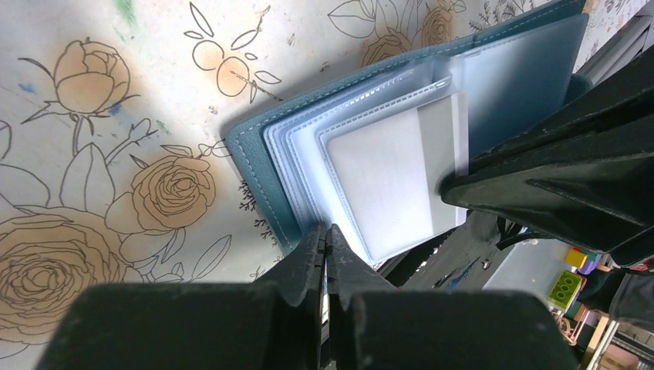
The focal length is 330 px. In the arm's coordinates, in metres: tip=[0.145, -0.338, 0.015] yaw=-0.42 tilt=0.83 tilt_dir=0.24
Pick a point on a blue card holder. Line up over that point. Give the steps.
Blue card holder: pixel (246, 142)
Where the gripper would land: (313, 224)
Gap right in the image ≈ -0.032 m
Gap up in the image ≈ 0.046 m
Image right, in the arm's axes = (cos(yaw), sin(yaw)) = (cos(-0.42), sin(-0.42)) = (0.913, -0.408)
Image up, in the arm's axes = (-sin(yaw), cos(yaw)) = (0.408, 0.913)
Move = gap right × image right + gap up × image up = -0.032 × (0.913, -0.408) + 0.046 × (0.408, 0.913) = (-0.010, 0.055) m
Goal = tip + move = (0.145, -0.338) + (-0.010, 0.055) = (0.135, -0.283) m
Length of the move = √((-0.010)² + 0.055²) = 0.056 m
Lined up to begin with (within 0.02 m)? 0.056 ≥ 0.02, so no
